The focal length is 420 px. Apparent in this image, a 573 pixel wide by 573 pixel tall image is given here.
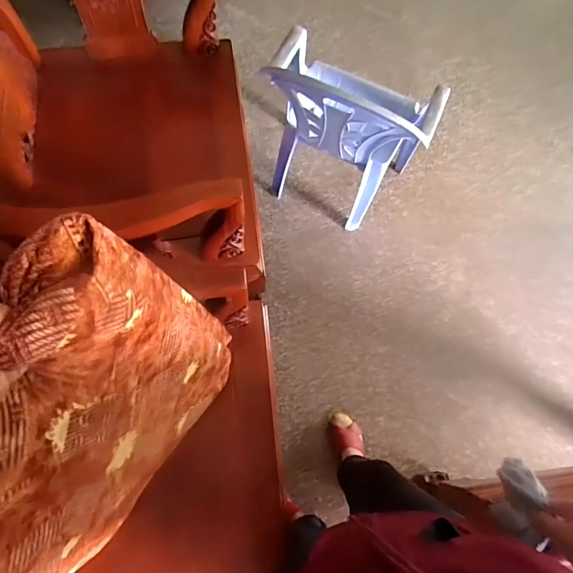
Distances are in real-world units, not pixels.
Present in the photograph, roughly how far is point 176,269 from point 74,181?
0.365m

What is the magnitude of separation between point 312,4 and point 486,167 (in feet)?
2.849

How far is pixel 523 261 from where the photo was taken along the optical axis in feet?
4.508

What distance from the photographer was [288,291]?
1.314 metres

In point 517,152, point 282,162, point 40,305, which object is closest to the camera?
point 40,305

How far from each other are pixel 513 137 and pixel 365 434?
113.1 cm

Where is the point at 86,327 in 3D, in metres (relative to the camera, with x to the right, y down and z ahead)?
(-0.180, 0.037, 0.379)

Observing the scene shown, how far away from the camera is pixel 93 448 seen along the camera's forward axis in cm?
51.0

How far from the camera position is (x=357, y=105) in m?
0.838

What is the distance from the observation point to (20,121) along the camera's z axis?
0.931 meters

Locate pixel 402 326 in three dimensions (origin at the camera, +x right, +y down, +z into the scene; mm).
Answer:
(365, 127, 1329)

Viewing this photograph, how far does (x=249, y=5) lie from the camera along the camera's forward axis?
1.552 metres

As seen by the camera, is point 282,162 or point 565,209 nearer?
point 282,162

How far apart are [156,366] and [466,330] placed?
3.498ft

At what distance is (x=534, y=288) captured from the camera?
4.422ft

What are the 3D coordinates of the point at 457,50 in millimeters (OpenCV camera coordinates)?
(658, -911, 1621)

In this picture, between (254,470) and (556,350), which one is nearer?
(254,470)

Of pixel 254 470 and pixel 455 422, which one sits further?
pixel 455 422

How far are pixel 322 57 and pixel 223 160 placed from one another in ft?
2.631

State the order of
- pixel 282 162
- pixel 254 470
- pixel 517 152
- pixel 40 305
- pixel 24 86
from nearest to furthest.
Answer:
pixel 40 305, pixel 254 470, pixel 24 86, pixel 282 162, pixel 517 152

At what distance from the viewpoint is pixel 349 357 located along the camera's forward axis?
4.283ft

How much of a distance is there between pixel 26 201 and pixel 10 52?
1.041ft

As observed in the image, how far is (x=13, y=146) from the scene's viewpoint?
900 mm
